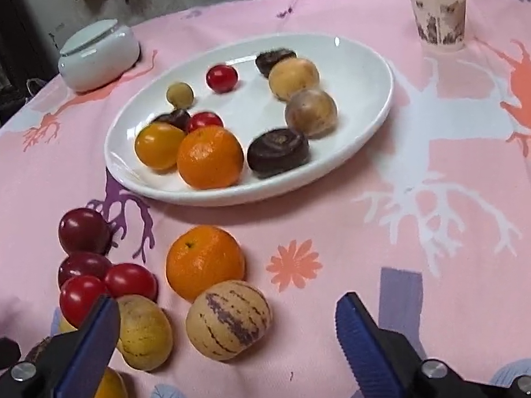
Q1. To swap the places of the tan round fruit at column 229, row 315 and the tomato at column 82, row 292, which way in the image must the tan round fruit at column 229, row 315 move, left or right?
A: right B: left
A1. B

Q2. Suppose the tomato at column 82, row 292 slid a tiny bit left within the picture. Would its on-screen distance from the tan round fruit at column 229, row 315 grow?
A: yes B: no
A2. A

